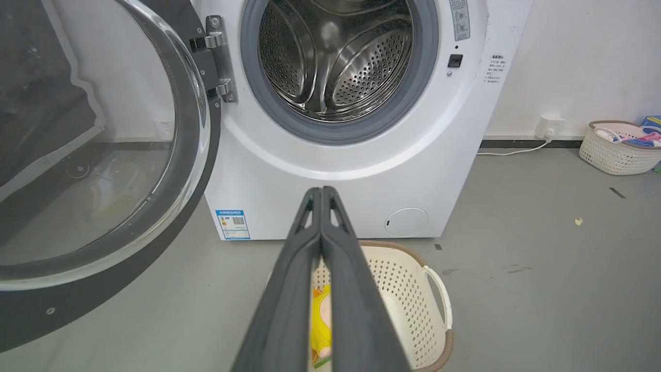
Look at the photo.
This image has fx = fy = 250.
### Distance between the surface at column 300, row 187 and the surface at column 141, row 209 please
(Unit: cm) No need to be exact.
30 centimetres.

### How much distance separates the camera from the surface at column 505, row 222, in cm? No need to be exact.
77 centimetres.

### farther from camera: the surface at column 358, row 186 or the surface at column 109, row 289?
The surface at column 358, row 186.

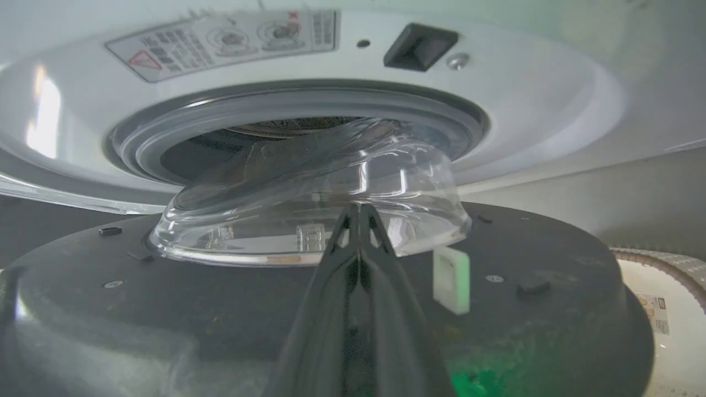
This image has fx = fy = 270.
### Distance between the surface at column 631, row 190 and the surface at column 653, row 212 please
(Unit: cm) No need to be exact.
4 centimetres.

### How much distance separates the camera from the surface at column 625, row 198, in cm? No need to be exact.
41 centimetres.

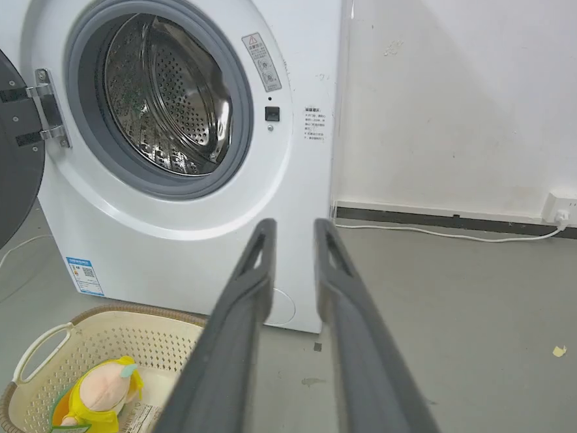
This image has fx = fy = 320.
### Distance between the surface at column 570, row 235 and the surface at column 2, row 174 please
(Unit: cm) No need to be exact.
146 centimetres.

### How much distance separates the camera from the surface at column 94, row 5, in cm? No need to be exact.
46 centimetres.

